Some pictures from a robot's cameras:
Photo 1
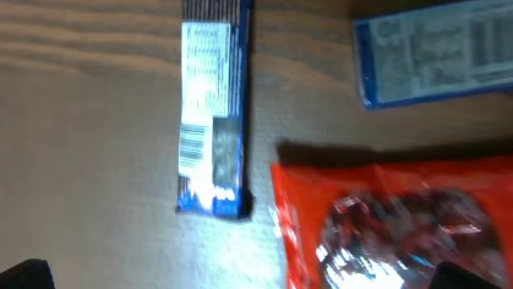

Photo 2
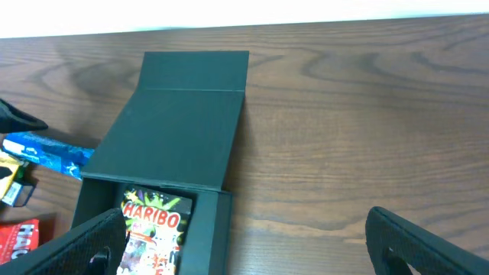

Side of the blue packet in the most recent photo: left.
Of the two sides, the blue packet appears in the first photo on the right.
